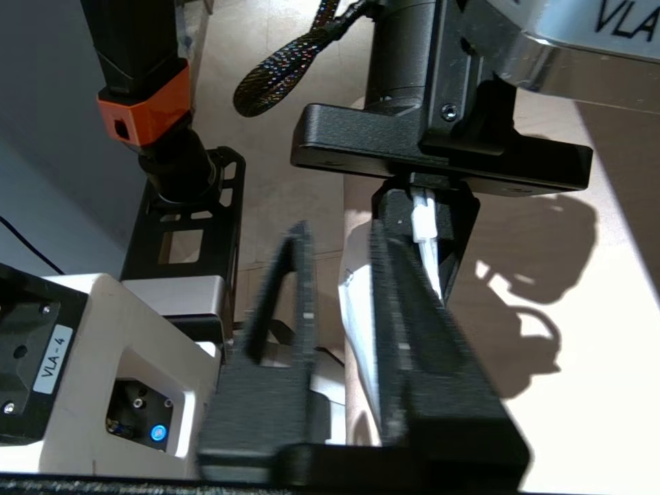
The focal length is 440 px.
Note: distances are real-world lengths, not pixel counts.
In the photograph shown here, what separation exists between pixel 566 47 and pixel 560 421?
9.55 inches

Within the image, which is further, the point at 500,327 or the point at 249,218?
the point at 249,218

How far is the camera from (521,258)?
33.4 cm

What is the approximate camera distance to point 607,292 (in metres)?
0.309

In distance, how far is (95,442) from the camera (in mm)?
291

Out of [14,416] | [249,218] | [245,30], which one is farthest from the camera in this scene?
[245,30]

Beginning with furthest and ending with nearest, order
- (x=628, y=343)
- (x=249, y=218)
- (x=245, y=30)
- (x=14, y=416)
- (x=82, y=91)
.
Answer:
(x=245, y=30), (x=249, y=218), (x=82, y=91), (x=628, y=343), (x=14, y=416)

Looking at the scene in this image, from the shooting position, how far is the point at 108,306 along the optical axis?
30.6cm

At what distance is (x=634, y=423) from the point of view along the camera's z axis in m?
0.261

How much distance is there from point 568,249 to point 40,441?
0.366 metres

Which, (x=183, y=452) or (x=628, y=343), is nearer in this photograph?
(x=628, y=343)

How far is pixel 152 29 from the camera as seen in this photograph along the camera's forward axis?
0.371 m

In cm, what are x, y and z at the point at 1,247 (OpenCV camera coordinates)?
(-77.4, 0.0, 99.9)

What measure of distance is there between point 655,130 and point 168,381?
465 mm

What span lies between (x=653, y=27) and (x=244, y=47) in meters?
2.209

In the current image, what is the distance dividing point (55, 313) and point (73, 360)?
32 millimetres

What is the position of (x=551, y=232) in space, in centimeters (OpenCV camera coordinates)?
(16.4, -1.1, 34.1)

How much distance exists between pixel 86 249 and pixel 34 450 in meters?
1.021

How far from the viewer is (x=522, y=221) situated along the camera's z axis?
351mm

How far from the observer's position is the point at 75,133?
100.7cm

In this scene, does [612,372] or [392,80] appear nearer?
[392,80]

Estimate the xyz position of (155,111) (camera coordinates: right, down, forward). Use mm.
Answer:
(-186, -145, 460)

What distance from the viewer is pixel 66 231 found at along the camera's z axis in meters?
1.073
